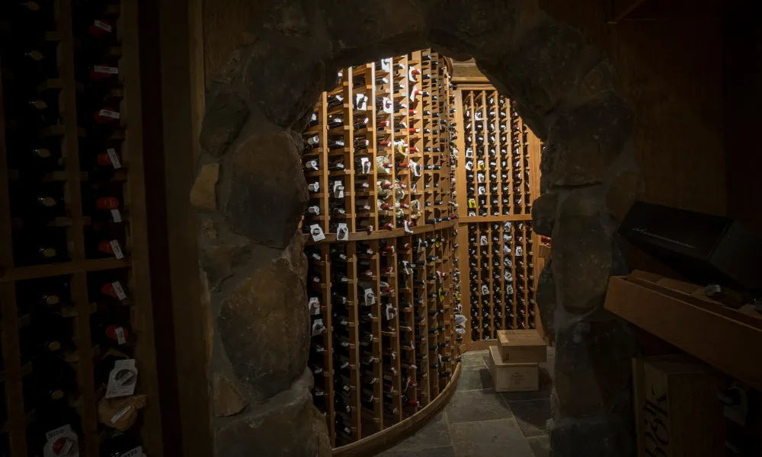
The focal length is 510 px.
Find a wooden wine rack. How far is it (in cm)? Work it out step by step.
Location: (381, 247)
Opposite edges: (372, 433), (390, 59)
Apparent size = sqrt((390 - 372)^2 + (433 - 59)^2) = 374 px
Physical size ≈ 227.5 cm
Distance = focal length * physical size / apparent size = 510 * 227.5 / 374 = 310.2 cm
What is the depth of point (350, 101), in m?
2.853
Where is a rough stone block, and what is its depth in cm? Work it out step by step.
Location: (267, 327)
Opposite edges: (260, 397), (291, 231)
Apparent size = sqrt((291 - 260)^2 + (397 - 231)^2) = 169 px
Physical size ≈ 55.9 cm
Distance = focal length * physical size / apparent size = 510 * 55.9 / 169 = 168.7 cm
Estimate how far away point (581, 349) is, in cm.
179.1
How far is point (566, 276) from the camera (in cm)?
178.4
